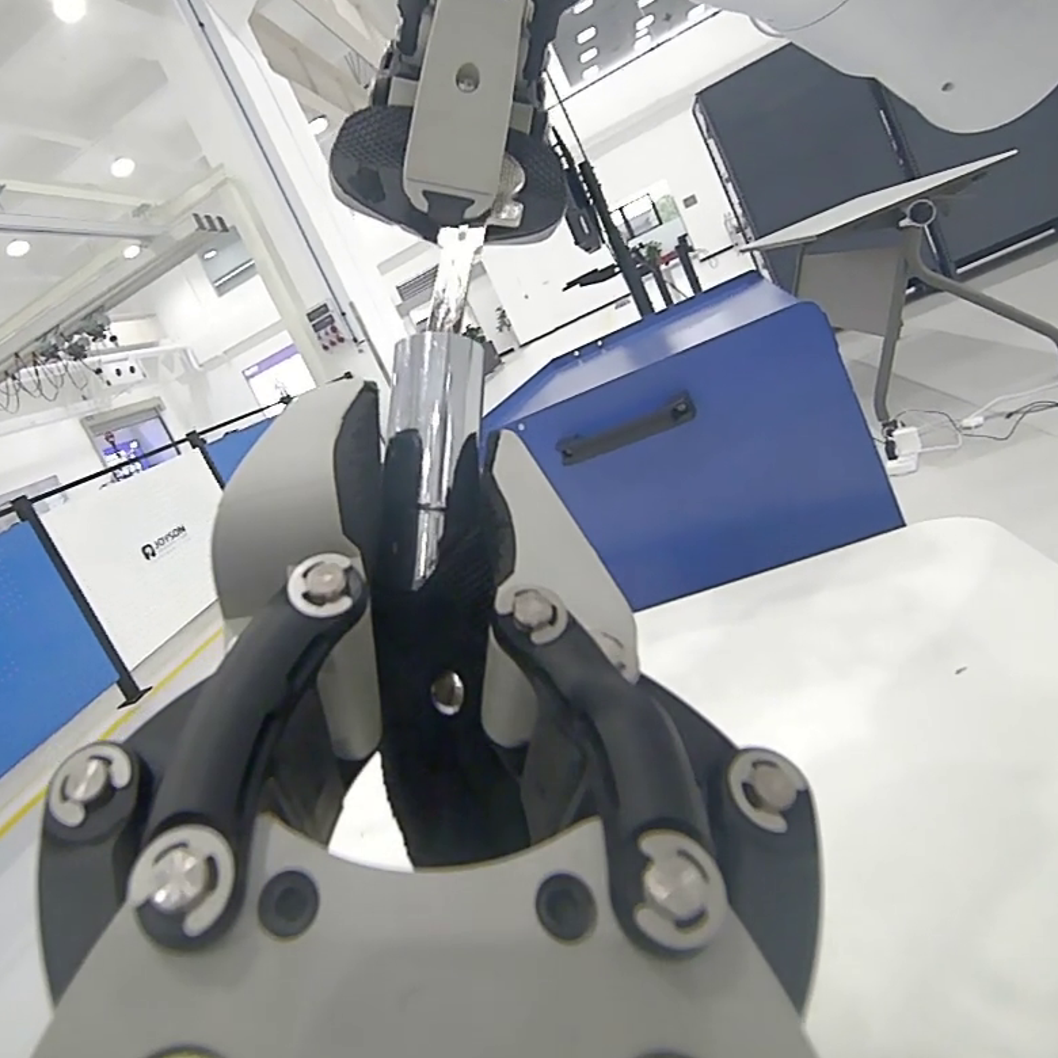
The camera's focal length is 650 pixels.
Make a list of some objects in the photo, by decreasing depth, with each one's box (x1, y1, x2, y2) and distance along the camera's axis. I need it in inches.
blue barrier panel: [206, 418, 274, 483], 193.0 in
white barrier panel: [42, 450, 221, 667], 151.4 in
blue metal cabinet: [486, 275, 903, 609], 24.9 in

